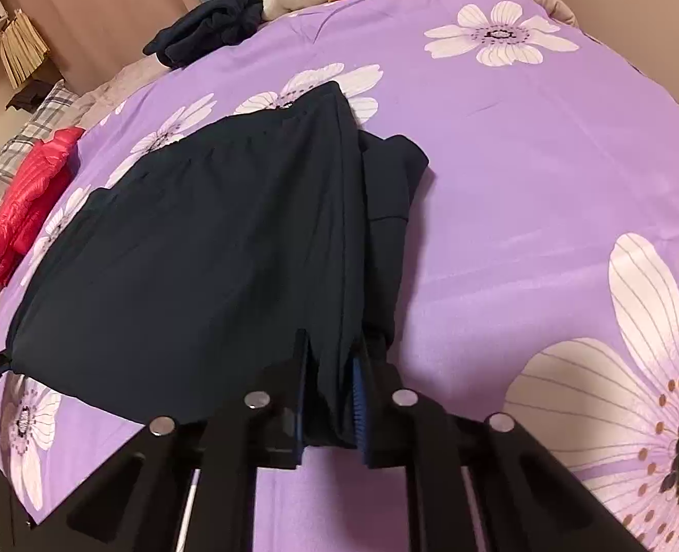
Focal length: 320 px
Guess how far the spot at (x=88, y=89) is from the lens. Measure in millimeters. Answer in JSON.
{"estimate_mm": 1135}
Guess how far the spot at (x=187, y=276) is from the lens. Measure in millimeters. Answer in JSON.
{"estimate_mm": 188}
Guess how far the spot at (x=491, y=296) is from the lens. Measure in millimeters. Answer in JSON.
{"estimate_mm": 150}
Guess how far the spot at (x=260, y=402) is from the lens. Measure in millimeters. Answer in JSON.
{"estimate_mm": 76}
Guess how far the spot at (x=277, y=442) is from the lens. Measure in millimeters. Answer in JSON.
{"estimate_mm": 67}
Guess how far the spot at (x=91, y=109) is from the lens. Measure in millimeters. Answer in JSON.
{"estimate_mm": 868}
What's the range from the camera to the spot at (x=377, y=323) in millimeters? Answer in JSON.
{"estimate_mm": 141}
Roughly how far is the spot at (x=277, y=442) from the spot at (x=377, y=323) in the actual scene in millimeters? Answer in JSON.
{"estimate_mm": 82}
